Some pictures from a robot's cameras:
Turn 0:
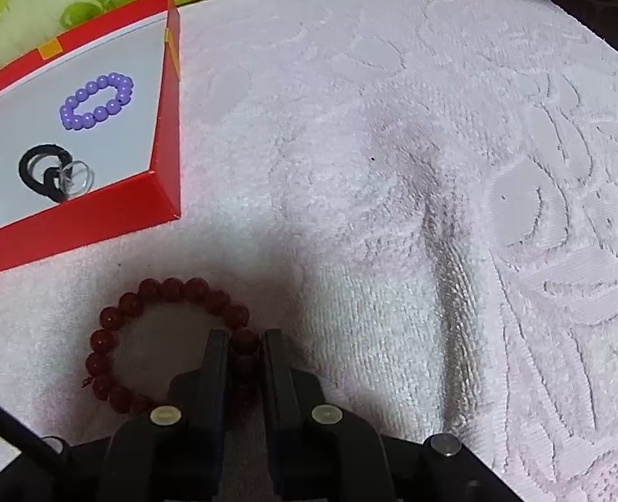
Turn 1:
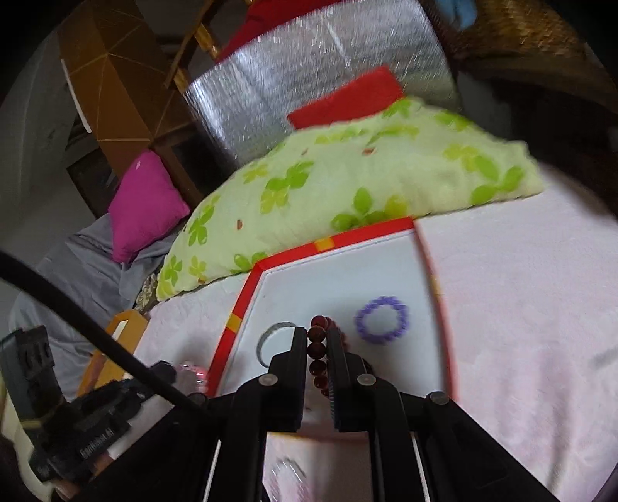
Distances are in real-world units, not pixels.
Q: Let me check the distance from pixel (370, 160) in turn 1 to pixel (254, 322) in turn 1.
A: Just about 29.1 cm.
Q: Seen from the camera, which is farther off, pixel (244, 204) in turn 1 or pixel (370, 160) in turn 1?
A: Pixel (244, 204) in turn 1 sits farther back.
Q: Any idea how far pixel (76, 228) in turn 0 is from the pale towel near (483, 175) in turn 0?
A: roughly 18.5 cm
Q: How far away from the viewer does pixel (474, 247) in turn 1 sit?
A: Estimated at 25.3 cm.
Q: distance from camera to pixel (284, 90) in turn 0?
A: 21.1 cm from the camera.
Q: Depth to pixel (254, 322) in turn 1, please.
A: About 33.3 cm from the camera.
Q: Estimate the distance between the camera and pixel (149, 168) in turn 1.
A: Close to 67.8 cm.
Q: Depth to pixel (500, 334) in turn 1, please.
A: Maybe 16.8 cm.
